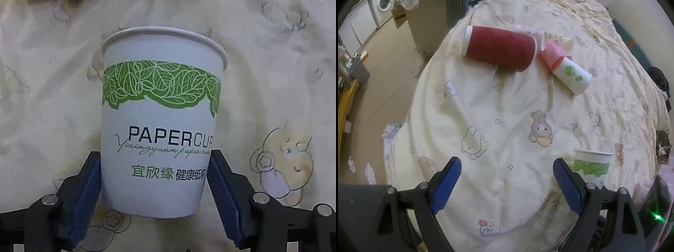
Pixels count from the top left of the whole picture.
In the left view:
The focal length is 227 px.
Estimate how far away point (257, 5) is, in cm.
20.7
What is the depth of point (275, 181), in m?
0.123
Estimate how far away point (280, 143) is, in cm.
13.6
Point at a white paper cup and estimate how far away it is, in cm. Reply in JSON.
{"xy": [161, 122], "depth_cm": 9.2}
